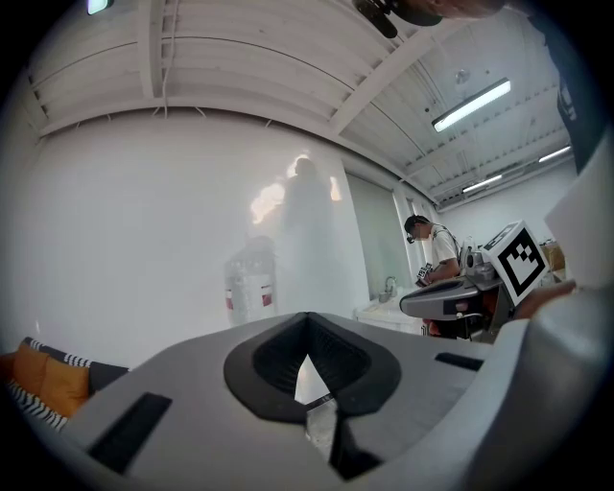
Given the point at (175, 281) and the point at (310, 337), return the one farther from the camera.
The point at (175, 281)
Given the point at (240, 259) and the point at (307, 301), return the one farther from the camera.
The point at (307, 301)
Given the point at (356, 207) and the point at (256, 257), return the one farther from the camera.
The point at (356, 207)
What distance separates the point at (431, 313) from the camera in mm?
~137 millimetres
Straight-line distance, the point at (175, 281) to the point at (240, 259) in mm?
~473 millimetres
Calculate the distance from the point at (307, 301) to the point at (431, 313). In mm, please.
~969 millimetres
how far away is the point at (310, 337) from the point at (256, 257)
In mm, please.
~665 millimetres
